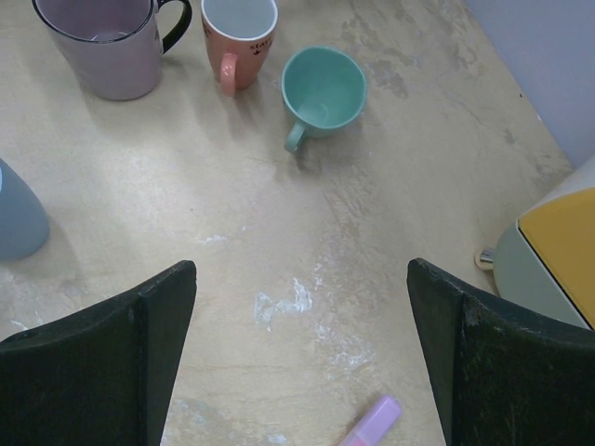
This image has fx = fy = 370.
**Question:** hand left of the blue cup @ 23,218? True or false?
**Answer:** false

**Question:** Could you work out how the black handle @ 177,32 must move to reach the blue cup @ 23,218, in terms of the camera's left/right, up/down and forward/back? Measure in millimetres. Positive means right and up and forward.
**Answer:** (-75, -189, -102)

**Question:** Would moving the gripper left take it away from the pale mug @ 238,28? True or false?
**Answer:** false

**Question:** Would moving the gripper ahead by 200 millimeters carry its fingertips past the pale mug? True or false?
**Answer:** false

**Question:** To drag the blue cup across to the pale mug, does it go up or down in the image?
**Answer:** up

